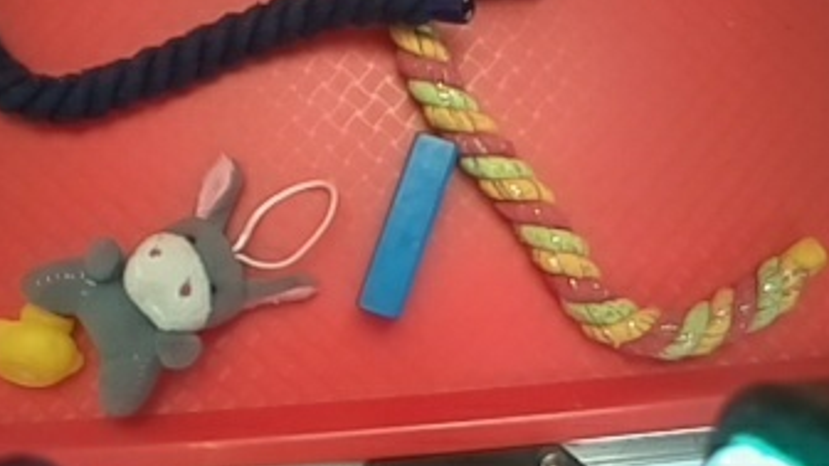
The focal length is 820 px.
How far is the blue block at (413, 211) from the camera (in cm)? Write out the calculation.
Real span ~ 6.3 cm
Opposite edges: (377, 314), (440, 138)
Apparent span = sqrt((440 - 377)**2 + (314 - 138)**2) = 187 px
Depth = focal length * real span / apparent span = 820 * 6.3 / 187 = 27.6 cm
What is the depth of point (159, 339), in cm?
26.9
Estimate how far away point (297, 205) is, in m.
0.294
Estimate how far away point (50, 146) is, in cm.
29.4
